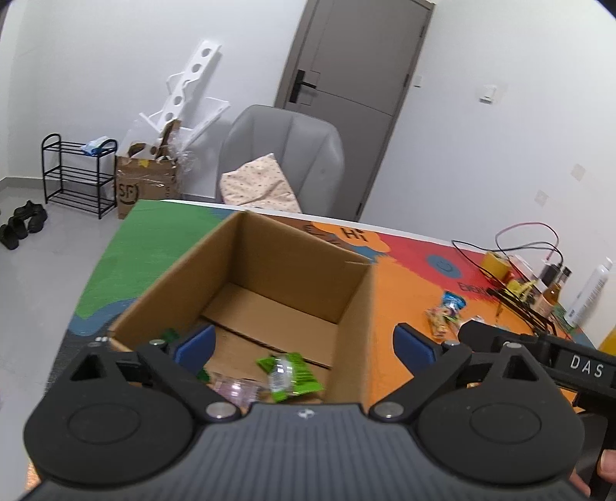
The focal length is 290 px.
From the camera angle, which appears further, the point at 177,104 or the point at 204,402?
the point at 177,104

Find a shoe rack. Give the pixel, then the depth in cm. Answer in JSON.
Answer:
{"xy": [77, 169], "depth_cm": 157.8}

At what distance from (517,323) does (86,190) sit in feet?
8.227

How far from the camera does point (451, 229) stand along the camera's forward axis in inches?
52.56

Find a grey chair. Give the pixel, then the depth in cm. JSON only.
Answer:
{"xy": [280, 153], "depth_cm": 110.1}

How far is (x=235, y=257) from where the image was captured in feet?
1.088

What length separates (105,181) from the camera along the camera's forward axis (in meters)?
1.497

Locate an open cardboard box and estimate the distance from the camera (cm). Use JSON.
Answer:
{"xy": [246, 278], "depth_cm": 34.2}

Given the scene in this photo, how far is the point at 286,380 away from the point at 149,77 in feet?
6.659

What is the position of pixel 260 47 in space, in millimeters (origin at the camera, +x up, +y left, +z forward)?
(1359, 295, 1485)

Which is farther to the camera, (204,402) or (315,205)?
(315,205)

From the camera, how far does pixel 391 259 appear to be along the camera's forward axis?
0.555 metres

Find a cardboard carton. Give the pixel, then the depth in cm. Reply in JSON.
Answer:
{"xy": [146, 185], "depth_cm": 152.6}

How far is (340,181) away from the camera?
41.98 inches

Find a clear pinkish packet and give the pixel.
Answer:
(235, 389)

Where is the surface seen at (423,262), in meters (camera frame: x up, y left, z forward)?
(-0.011, -0.255, 0.587)

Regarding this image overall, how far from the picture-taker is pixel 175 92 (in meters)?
1.444

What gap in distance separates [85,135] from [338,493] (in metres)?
2.356

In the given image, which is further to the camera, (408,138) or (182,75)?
(408,138)

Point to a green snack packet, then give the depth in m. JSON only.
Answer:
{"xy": [292, 374], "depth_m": 0.233}

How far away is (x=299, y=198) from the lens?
1.142 meters

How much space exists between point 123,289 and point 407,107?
2.116m

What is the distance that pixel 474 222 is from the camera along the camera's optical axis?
1.184 metres
